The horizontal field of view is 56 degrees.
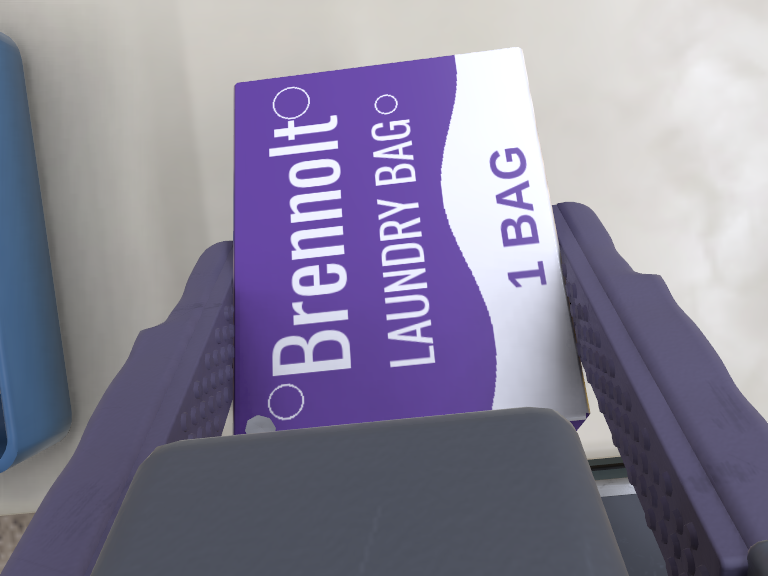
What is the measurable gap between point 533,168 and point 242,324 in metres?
0.068

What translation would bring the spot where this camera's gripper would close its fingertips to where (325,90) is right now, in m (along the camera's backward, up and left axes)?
(0.007, 0.037, 0.016)

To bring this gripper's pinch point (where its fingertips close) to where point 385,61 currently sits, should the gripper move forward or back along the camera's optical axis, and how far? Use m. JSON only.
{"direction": "forward", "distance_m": 0.109}

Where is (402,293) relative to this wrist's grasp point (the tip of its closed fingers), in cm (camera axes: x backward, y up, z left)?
(2.6, -0.9, -0.1)

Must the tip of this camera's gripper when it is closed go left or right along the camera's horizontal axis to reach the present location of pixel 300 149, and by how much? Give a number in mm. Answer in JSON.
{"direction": "left", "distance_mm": 21}

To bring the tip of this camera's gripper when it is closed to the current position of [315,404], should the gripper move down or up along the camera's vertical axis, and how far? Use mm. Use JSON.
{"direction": "down", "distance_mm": 30}

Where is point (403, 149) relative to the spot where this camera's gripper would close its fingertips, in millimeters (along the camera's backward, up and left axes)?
(14, 22, -1)

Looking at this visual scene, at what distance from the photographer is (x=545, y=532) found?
0.040 m

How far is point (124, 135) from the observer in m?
0.285

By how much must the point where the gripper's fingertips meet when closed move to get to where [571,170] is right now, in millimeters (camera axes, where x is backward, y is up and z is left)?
(-108, 37, -69)

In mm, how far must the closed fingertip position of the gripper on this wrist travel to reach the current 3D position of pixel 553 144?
133

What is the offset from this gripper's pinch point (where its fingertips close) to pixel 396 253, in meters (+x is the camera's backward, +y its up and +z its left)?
(0.023, -0.001, 0.001)

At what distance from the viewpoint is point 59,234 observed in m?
0.289

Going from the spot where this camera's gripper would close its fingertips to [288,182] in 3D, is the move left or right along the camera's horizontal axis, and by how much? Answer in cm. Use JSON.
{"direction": "left", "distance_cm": 2.4}

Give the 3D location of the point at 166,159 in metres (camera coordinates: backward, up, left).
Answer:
(-0.285, 0.051, 0.086)

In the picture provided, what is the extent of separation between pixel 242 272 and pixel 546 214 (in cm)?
6.3

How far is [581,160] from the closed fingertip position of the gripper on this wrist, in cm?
13.6

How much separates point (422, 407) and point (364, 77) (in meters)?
0.076

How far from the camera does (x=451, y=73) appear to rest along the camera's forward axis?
16.0 centimetres

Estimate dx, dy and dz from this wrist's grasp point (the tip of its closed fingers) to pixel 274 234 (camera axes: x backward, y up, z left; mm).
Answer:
(19, 3, 26)
